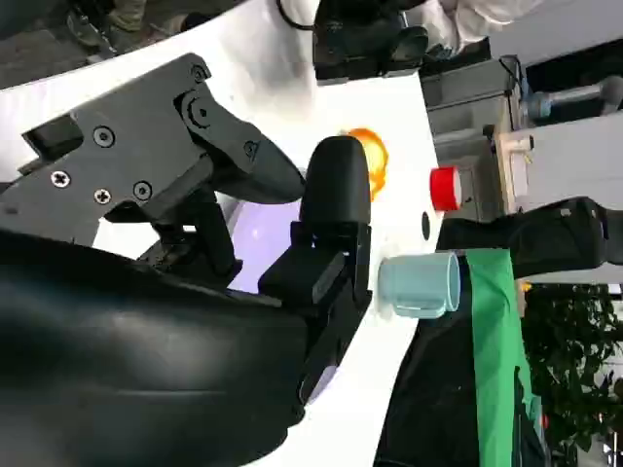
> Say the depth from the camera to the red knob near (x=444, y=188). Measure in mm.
Estimated at 778mm.
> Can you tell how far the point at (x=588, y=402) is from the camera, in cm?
It's about 366.1cm away.
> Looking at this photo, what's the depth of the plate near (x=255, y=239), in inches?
Looks like 11.4in.
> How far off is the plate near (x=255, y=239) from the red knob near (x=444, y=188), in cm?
Best guess: 59.0cm.
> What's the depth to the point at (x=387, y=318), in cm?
54.9cm from the camera.
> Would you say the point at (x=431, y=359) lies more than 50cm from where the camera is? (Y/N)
Y
